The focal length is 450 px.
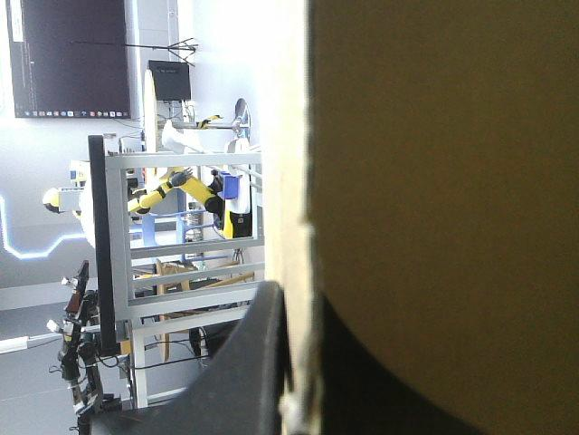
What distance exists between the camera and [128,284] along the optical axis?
59.58 inches

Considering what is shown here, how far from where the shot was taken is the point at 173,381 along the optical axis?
2.688 metres

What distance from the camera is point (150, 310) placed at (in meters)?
1.553

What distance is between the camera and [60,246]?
4.404 m

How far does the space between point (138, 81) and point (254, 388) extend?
493.8 centimetres

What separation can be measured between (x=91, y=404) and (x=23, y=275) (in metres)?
3.190

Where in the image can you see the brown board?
(434, 181)

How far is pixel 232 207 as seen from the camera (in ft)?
9.093

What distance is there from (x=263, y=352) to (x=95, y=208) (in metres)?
1.472

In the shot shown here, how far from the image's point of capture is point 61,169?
437.4 cm

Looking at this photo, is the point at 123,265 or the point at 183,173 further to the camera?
the point at 183,173

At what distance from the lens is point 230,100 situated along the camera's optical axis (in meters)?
3.679

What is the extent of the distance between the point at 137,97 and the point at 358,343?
4.908m

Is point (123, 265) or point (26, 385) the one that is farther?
point (26, 385)

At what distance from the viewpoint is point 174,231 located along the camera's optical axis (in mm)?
3852

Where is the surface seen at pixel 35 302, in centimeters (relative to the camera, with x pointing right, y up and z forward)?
(-229.0, -98.0, 413.9)

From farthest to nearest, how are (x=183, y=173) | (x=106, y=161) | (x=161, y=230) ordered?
(x=161, y=230)
(x=183, y=173)
(x=106, y=161)

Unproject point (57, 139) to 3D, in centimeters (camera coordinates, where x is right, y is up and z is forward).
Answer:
(-219.9, 54.0, 434.4)
